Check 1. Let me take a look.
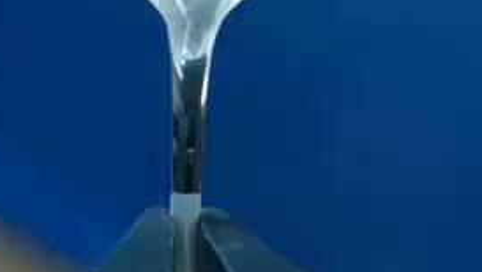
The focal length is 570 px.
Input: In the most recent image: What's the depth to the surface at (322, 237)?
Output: 25.4cm
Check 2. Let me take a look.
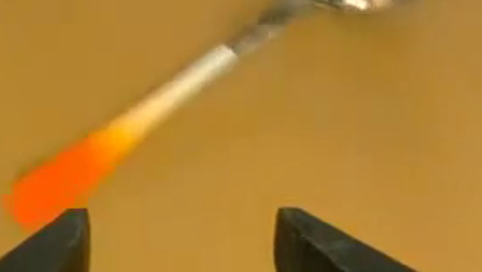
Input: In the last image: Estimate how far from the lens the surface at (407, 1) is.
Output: 17.8cm
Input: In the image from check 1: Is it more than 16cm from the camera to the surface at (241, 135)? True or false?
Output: true
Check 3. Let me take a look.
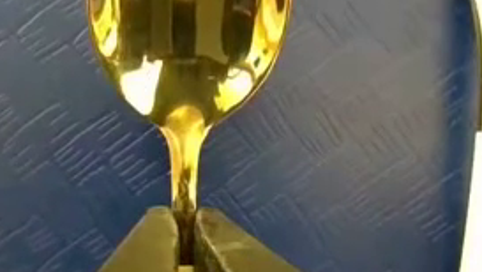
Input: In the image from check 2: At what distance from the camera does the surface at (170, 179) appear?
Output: 20.6cm
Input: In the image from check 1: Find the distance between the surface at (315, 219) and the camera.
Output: 25.5cm
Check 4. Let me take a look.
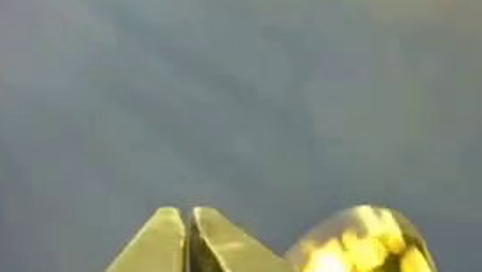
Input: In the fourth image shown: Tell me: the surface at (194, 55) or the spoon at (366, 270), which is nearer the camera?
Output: the spoon at (366, 270)
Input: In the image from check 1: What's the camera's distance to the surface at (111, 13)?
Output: 25.6cm
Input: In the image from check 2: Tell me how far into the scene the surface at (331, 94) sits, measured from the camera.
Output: 19.0cm
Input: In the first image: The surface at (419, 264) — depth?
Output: 26.1cm
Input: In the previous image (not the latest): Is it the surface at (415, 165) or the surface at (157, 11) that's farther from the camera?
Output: the surface at (415, 165)
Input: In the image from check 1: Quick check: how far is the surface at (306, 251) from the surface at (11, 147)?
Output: 13.4cm
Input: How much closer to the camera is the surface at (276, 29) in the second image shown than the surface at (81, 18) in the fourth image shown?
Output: 8.8cm
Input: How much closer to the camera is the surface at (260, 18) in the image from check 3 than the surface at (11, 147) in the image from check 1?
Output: 12.4cm
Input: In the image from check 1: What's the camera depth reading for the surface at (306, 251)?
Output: 25.1cm
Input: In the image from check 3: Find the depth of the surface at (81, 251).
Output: 11.8cm
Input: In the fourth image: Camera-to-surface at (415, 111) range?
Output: 22.9cm
